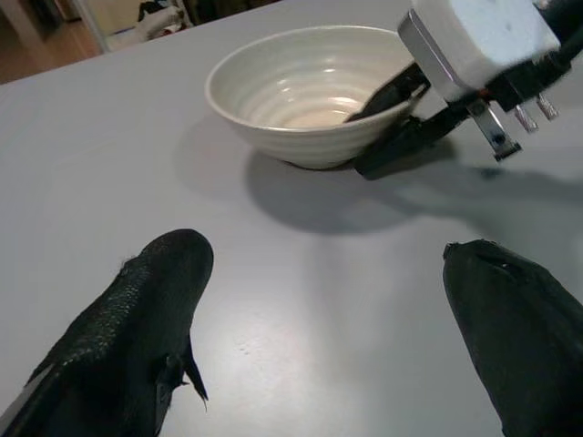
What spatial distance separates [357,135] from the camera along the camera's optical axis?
0.746 ft

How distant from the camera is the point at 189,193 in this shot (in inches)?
10.89

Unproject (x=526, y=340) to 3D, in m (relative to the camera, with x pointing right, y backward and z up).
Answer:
(0.043, -0.068, -0.022)

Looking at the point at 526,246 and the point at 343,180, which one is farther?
the point at 343,180

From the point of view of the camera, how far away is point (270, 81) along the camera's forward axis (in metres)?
0.316

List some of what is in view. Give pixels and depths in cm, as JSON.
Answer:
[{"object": "bowl", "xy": [311, 100], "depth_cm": 32.3}]

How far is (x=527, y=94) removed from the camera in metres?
0.160

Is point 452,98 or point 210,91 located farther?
point 210,91

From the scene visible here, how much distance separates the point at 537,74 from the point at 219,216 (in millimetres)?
194

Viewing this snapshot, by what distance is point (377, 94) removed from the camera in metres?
0.241

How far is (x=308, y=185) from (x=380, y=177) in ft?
0.167

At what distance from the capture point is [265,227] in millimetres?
243

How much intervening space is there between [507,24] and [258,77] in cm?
20.0

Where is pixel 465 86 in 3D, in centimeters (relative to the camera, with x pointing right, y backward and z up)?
(7.4, -16.0, 5.8)

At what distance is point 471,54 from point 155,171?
0.241m

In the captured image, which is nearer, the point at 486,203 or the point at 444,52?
the point at 444,52

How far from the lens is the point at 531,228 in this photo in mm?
216

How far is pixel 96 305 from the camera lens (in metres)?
0.065
